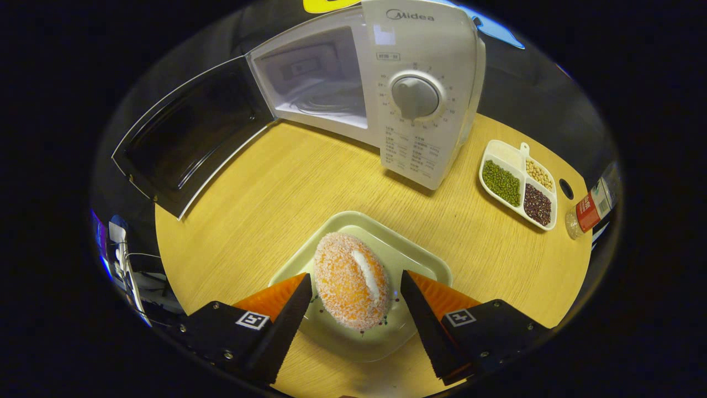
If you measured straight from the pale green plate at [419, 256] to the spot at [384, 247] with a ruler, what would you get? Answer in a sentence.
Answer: The vector from the pale green plate at [419, 256] to the spot at [384, 247] has a length of 0.042 meters.
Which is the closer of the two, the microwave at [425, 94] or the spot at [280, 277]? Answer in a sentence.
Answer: Of the microwave at [425, 94] and the spot at [280, 277], nearest the camera position is the microwave at [425, 94].
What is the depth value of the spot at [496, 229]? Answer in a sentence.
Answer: The camera's distance to the spot at [496, 229] comes out to 0.178 meters.
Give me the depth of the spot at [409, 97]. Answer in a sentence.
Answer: The spot at [409, 97] lies at roughly 0.110 meters from the camera.
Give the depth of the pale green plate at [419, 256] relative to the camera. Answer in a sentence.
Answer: The z-distance from the camera to the pale green plate at [419, 256] is 0.176 meters.
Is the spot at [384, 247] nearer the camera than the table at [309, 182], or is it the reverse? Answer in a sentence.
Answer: From the camera's viewpoint, the closer of the spot at [384, 247] and the table at [309, 182] is the spot at [384, 247].
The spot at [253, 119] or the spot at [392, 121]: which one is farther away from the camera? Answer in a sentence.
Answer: Between the spot at [392, 121] and the spot at [253, 119], the one that lies farther from the camera is the spot at [253, 119].
